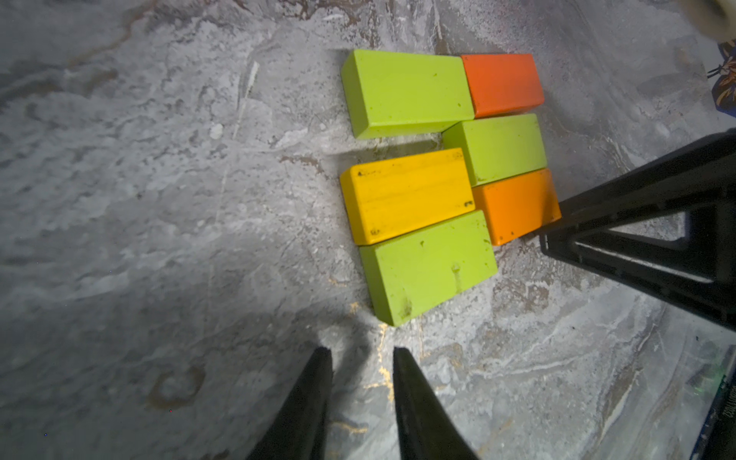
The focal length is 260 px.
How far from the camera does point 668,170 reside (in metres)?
0.110

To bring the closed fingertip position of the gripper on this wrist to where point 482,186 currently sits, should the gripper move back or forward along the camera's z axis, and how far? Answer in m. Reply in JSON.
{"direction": "forward", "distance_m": 0.023}

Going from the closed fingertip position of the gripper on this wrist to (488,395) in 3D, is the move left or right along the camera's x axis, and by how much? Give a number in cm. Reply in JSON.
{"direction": "right", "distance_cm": 6.2}

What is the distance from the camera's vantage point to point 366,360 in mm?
103

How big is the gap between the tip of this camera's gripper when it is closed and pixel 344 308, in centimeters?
2.0

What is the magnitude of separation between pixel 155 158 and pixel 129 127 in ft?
0.036

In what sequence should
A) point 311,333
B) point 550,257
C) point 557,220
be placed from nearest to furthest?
1. point 311,333
2. point 557,220
3. point 550,257

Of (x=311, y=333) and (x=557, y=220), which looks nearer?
(x=311, y=333)

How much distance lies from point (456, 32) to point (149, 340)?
18.4 cm

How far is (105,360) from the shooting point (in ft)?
0.236

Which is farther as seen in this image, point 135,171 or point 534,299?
point 534,299

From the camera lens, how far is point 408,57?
109 mm

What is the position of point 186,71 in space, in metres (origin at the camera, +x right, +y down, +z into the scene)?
(-0.059, -0.046, 0.086)

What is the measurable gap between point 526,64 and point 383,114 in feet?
0.338

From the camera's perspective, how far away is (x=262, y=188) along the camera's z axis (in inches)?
3.65

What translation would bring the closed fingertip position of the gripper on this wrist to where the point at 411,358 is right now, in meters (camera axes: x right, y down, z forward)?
(0.017, -0.006, -0.009)

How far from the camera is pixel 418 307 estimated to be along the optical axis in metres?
0.098

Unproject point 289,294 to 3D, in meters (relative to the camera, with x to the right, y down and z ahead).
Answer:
(-0.027, 0.026, 0.093)

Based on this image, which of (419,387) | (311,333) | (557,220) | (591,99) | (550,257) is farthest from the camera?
(591,99)

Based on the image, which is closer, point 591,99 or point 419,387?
point 419,387

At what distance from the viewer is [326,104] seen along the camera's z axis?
0.106m

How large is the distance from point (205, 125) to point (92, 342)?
67mm

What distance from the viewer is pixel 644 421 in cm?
18.6

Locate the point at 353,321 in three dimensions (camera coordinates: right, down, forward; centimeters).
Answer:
(-0.4, 3.9, 10.2)

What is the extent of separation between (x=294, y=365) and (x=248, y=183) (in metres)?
0.063

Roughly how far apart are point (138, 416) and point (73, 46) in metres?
0.102

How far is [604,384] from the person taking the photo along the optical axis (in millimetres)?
170
